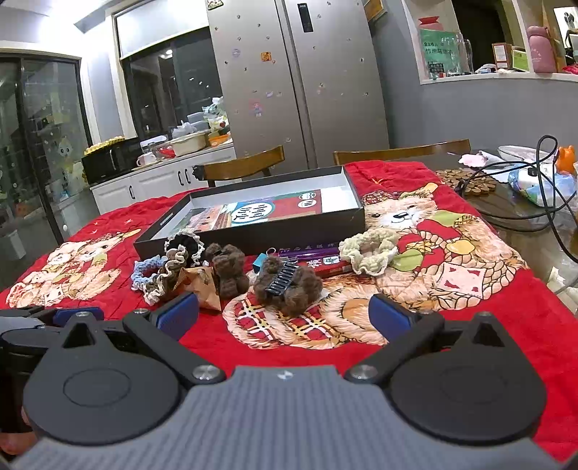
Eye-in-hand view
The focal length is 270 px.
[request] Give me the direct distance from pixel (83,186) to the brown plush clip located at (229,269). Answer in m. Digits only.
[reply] 2.465
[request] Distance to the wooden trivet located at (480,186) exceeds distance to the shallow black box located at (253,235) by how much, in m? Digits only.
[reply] 0.094
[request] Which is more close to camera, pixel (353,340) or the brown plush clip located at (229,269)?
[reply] pixel (353,340)
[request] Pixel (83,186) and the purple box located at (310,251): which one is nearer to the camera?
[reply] purple box located at (310,251)
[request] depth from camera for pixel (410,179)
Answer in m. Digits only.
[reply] 0.445
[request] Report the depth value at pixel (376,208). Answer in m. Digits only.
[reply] 0.373
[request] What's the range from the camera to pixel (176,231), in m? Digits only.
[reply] 0.448
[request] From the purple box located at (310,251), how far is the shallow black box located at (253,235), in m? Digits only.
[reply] 0.071
